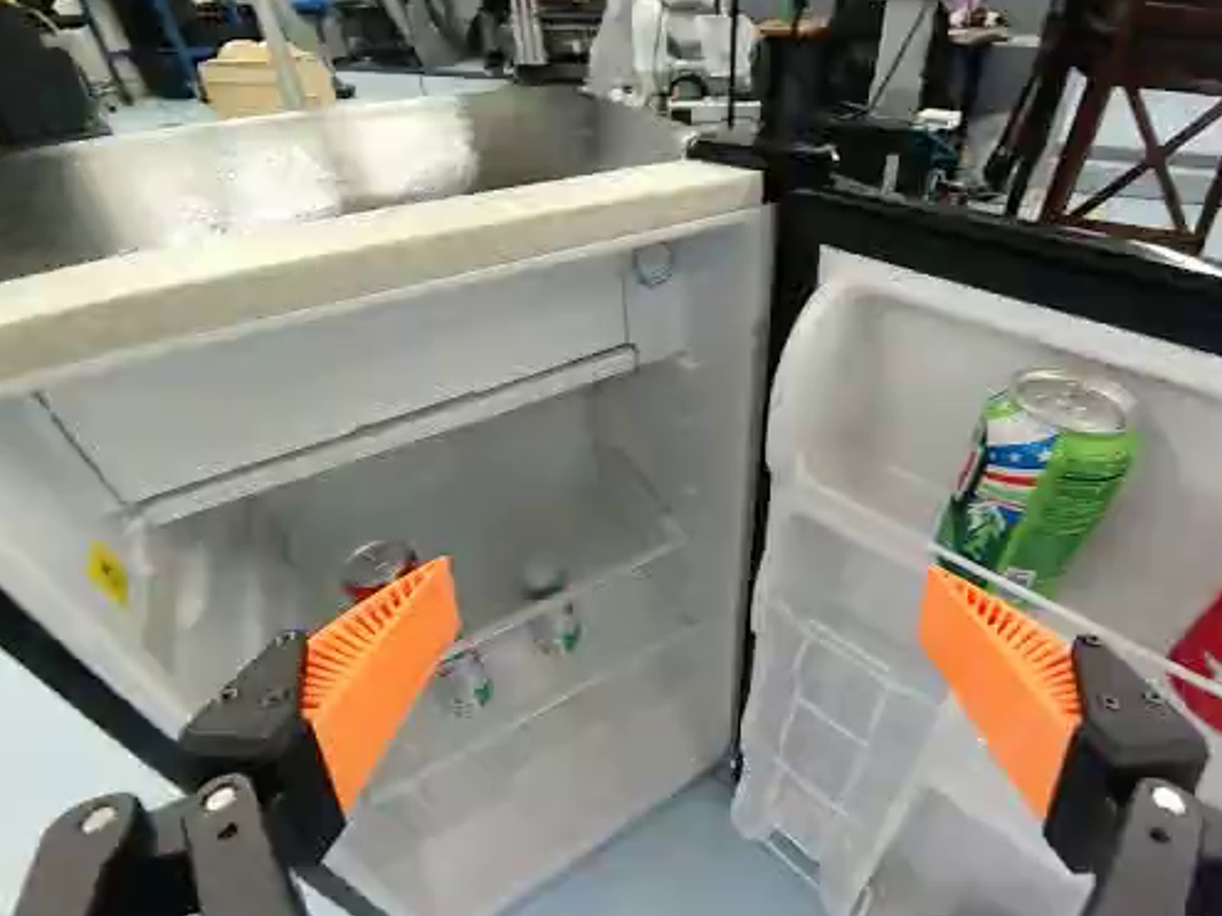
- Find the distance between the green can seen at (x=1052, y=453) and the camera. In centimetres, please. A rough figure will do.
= 25
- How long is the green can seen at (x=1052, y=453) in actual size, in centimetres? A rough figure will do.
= 10
